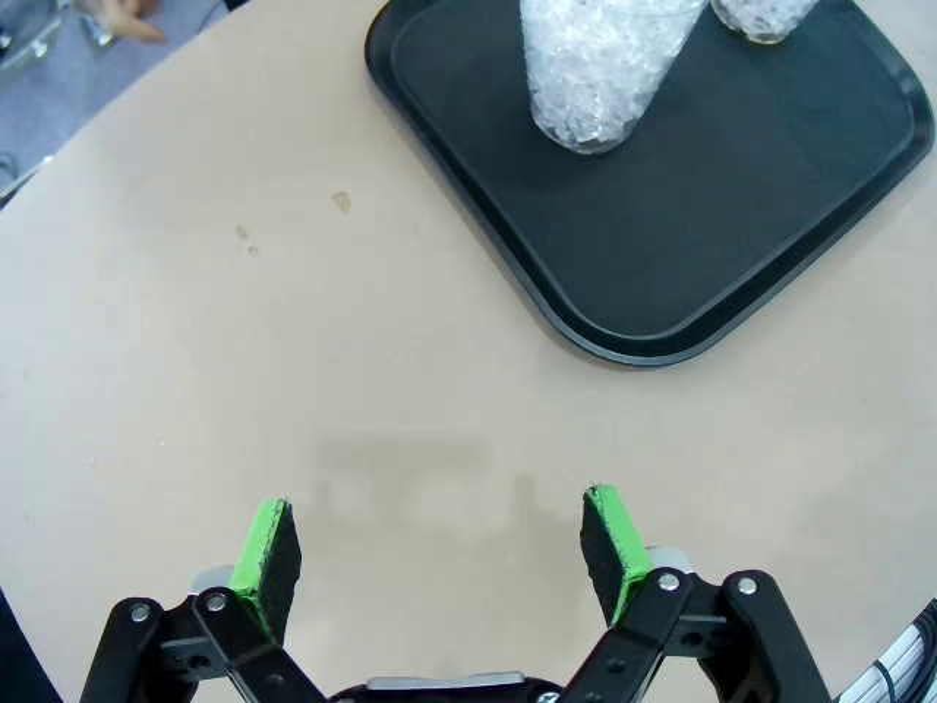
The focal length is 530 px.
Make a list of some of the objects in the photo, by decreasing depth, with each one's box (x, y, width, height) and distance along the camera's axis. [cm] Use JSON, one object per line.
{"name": "black serving tray", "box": [366, 0, 568, 366], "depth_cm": 24.7}
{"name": "clear plastic cup", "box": [520, 0, 186, 154], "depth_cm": 18.0}

